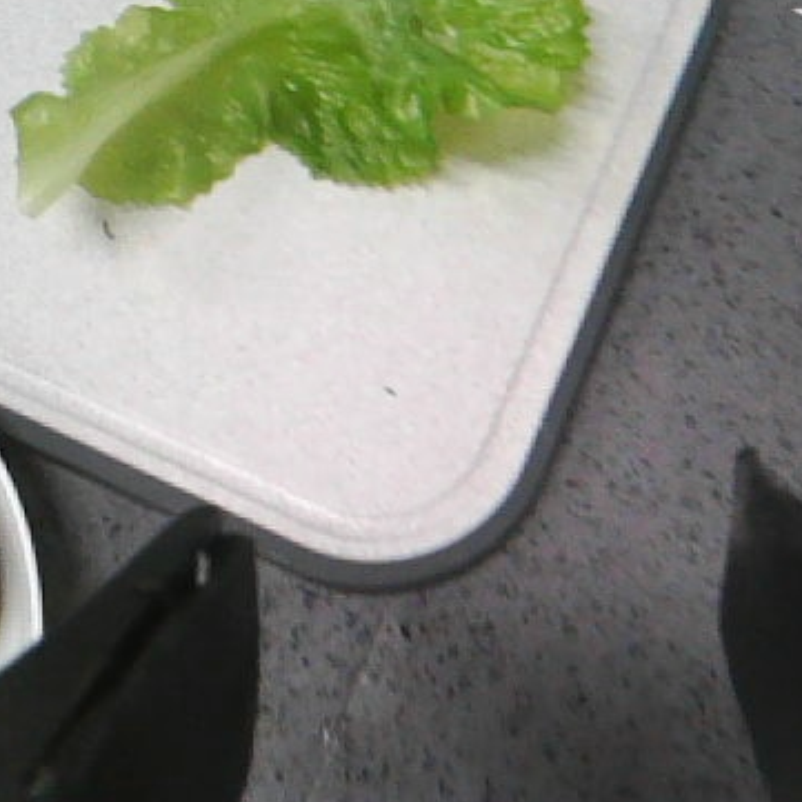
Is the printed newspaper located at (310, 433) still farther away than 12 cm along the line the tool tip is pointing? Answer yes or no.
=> This photo doesn't show any printed newspaper.
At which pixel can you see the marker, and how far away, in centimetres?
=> No marker in view, so I can't say.
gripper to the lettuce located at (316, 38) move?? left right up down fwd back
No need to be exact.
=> Left 4 cm, up 3 cm and forward 20 cm
